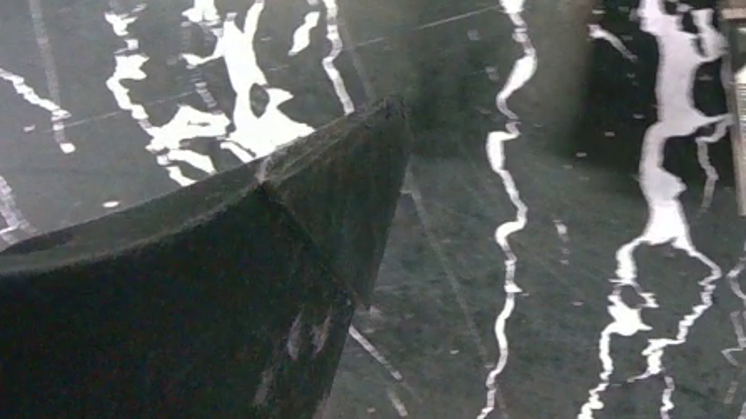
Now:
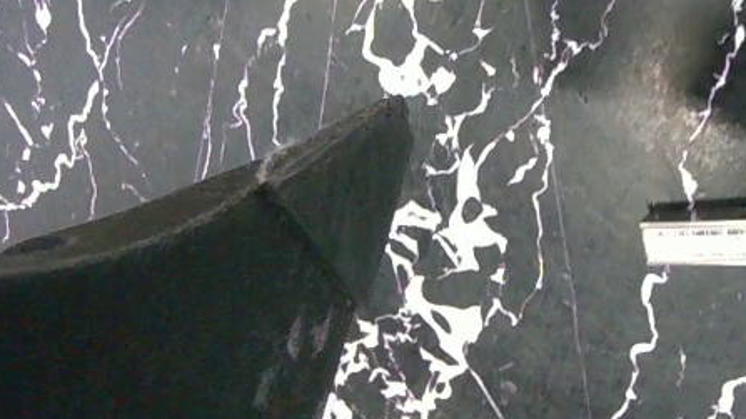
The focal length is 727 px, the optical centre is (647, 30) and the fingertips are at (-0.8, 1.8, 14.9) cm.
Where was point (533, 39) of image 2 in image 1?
out of view
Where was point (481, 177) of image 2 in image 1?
[259, 54]
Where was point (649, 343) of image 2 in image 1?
[517, 220]
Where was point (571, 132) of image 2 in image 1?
out of view
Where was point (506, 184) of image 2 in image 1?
[288, 55]
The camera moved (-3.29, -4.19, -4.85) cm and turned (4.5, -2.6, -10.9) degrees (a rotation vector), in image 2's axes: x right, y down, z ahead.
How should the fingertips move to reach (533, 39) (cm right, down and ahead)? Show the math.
In image 1: out of view, so can't triangulate
Depth ~ 20.4 cm
Right of the camera = (x - centre x) * depth / focal length = (533 - 647) * 20.4 / 727 = -3.2 cm
Down from the camera = (y - centre y) * depth / focal length = (39 - 30) * 20.4 / 727 = 0.3 cm
Offset = (right, down, depth) - fingertips = (-3.2, 0.3, 20.4) - (-0.8, 1.8, 14.9) = (-2.4, -1.5, 5.5) cm
Would closing now pinch that exact spot? no
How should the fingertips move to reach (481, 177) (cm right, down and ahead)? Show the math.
In image 1: (259, 54)
Lens distortion: small
Corrected for the turn = (259, 54) rotated by (-4.5, 2.6, 10.9) degrees = (297, 40)
Shift in x = 297 - 481 = -184 px
Pixels from centre = 297 - 647 = -350 px
Depth = (focal length * move right - pixels from centre * move ahead) / shift = (727 * (-3.29) - (-350) * (-4.85)) / (-184) = (-2391.83 - 1697.5) / (-184) = -4089.33 / (-184) = 22.2 cm
Right of the camera = (x - centre x) * depth / focal length = (481 - 647) * 22.2 / 727 = -5.1 cm
Down from the camera = (y - centre y) * depth / focal length = (177 - 30) * 22.2 / 727 = 4.5 cm
Offset = (right, down, depth) - fingertips = (-5.1, 4.5, 22.2) - (-0.8, 1.8, 14.9) = (-4.3, 2.7, 7.3) cm
Would closing now pinch that exact spot? no
